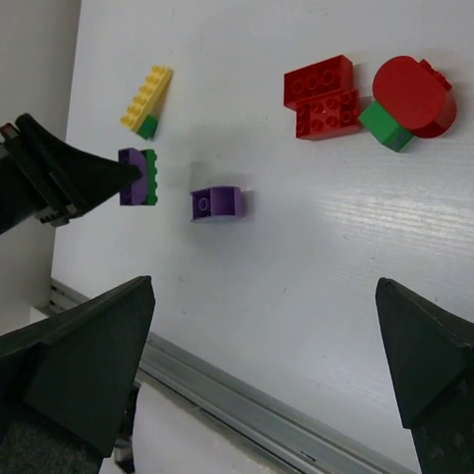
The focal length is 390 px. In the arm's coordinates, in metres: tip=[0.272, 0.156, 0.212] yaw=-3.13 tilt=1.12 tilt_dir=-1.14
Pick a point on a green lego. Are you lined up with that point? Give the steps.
Green lego: at (374, 118)
Going straight down, the gripper lands at: (435, 281)
Error right in the image ≈ -0.030 m
Error up in the image ≈ 0.124 m
Image right, in the arm's axes = (cos(yaw), sin(yaw)) = (cos(-3.13), sin(-3.13)) = (-1.000, -0.012)
Image up, in the arm's axes = (-sin(yaw), cos(yaw)) = (0.012, -1.000)
Move = error right * image right + error up * image up = -0.030 * (-1.000, -0.012) + 0.124 * (0.012, -1.000) = (0.031, -0.124) m
Goal = tip + move = (0.272, 0.156) + (0.031, -0.124) = (0.303, 0.032) m
Distance to move = sqrt(0.031^2 + (-0.124)^2) = 0.128 m
Lined up (within 0.02 m)? 0.128 >= 0.02, so no
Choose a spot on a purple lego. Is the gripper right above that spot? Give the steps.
Purple lego: at (220, 203)
Going straight down, the gripper lands at: (435, 281)
Error right in the image ≈ -0.197 m
Error up in the image ≈ 0.076 m
Image right, in the arm's axes = (cos(yaw), sin(yaw)) = (cos(-3.13), sin(-3.13)) = (-1.000, -0.012)
Image up, in the arm's axes = (-sin(yaw), cos(yaw)) = (0.012, -1.000)
Move = error right * image right + error up * image up = -0.197 * (-1.000, -0.012) + 0.076 * (0.012, -1.000) = (0.198, -0.074) m
Goal = tip + move = (0.272, 0.156) + (0.198, -0.074) = (0.470, 0.082) m
Distance to move = sqrt(0.198^2 + (-0.074)^2) = 0.211 m
Lined up (within 0.02 m)? 0.211 >= 0.02, so no
